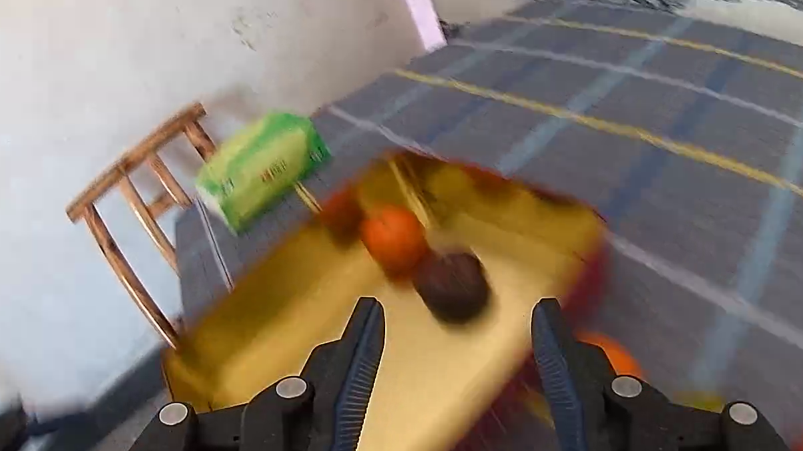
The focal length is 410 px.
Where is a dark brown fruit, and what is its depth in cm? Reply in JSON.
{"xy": [450, 281], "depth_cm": 23.0}
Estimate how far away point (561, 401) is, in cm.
8.0
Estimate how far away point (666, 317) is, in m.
0.197
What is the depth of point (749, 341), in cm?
16.8
